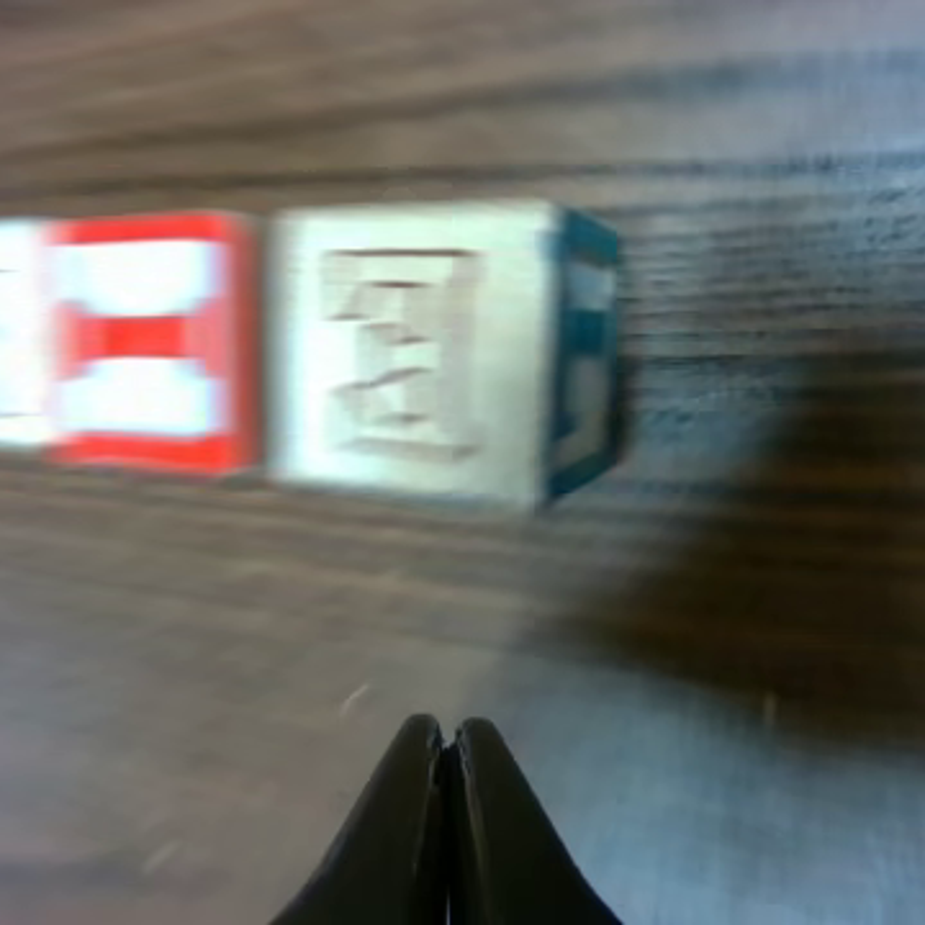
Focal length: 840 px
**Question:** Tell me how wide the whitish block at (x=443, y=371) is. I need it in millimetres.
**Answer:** 40 millimetres

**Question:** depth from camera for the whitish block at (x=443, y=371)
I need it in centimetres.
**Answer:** 8.3 centimetres

